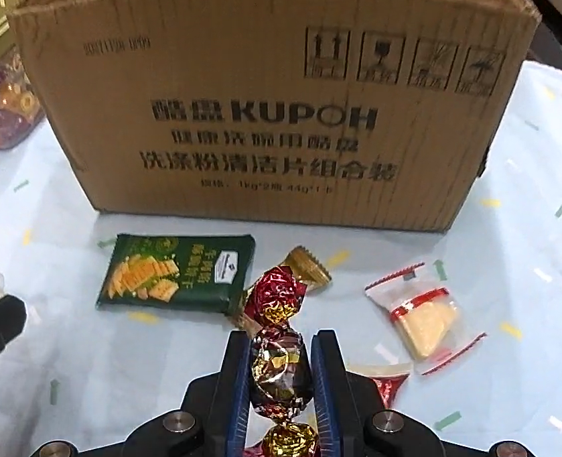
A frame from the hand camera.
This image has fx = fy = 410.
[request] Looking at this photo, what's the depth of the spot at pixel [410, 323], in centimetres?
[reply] 20.3 centimetres
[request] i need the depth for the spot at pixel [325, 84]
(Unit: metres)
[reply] 0.163 metres
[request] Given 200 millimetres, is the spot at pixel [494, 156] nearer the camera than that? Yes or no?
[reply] no
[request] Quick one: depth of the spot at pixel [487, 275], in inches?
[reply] 8.9 inches
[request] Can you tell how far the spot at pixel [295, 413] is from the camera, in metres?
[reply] 0.107 metres
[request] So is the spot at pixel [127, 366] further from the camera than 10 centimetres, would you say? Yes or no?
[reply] yes
